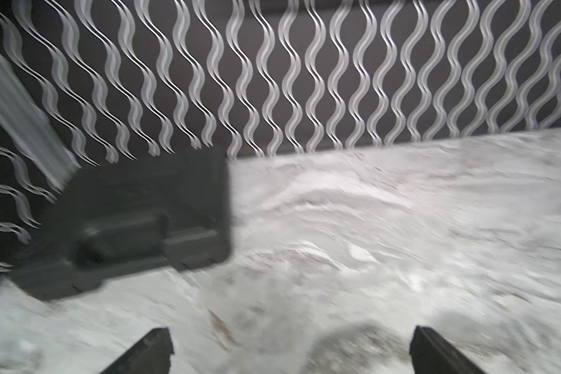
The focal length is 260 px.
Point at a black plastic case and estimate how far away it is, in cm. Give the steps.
Pixel: (136, 215)
Endpoints: (31, 241), (228, 199)
Span in the image = sqrt((228 - 31)^2 + (241 - 199)^2) = 201 px
Real span: about 24.7 cm
Distance = focal length * real span / span in the image = 260 * 24.7 / 201 = 32.0 cm
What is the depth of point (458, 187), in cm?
41.1
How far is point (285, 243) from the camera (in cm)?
35.4
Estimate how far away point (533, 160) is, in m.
0.451
